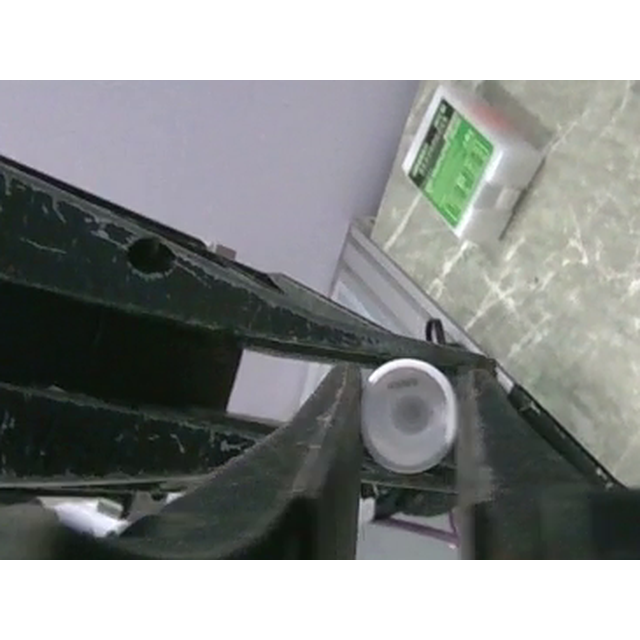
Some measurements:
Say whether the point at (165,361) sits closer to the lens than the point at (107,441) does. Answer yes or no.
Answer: no
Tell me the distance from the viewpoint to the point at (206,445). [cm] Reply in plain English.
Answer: It's 16.5 cm away.
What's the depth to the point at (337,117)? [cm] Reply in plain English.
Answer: About 71.8 cm.
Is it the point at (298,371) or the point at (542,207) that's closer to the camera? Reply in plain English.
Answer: The point at (542,207) is closest.
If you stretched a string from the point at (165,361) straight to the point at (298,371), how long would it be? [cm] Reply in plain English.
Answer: I get 65.1 cm.
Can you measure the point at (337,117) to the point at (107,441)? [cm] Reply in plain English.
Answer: About 59.9 cm apart.
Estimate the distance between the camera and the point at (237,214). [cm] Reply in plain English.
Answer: The camera is 73.5 cm from the point at (237,214).
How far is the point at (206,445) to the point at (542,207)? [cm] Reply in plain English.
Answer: That's roughly 46.0 cm.
